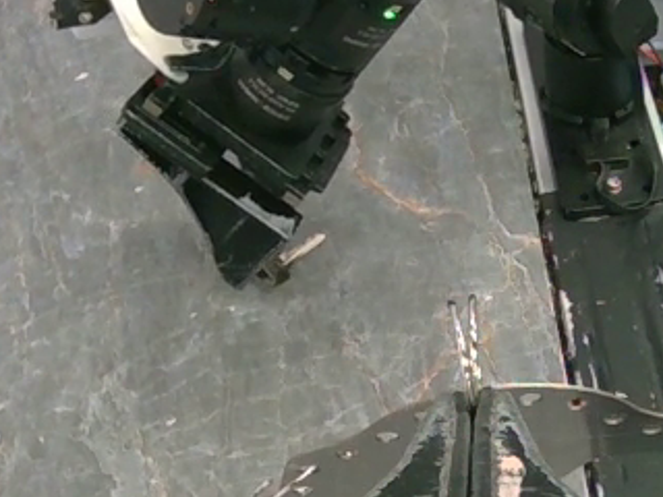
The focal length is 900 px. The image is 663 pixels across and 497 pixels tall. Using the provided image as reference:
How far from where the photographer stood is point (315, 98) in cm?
44.1

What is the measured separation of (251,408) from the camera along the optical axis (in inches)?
20.30

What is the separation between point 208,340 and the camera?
1.812 feet

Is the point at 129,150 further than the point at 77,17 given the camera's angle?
Yes

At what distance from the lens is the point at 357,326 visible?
535 mm

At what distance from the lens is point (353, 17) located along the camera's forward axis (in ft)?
1.32

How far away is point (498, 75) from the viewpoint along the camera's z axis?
64.5 cm

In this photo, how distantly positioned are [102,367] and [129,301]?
4.7cm

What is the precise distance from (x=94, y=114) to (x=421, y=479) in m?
0.65

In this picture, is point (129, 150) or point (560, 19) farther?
point (129, 150)

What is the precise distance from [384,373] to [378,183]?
148mm

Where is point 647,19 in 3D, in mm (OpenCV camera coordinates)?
(183, -134, 504)

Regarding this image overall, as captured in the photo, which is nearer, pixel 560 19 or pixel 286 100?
pixel 286 100

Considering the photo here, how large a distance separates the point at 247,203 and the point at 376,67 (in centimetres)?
23.0

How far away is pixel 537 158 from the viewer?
1.916 ft

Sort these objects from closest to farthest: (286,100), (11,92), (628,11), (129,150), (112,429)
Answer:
(286,100) < (628,11) < (112,429) < (129,150) < (11,92)

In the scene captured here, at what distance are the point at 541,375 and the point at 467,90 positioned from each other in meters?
0.24

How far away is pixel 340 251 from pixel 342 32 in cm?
19.4

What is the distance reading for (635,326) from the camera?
48.9 centimetres

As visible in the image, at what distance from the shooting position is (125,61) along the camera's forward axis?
29.21 inches

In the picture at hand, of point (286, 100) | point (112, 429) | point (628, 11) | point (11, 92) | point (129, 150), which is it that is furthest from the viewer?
point (11, 92)

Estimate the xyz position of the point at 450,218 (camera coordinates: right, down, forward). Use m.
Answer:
(0.077, -0.019, 0.570)

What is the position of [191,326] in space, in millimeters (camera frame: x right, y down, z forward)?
(-82, 48, 561)
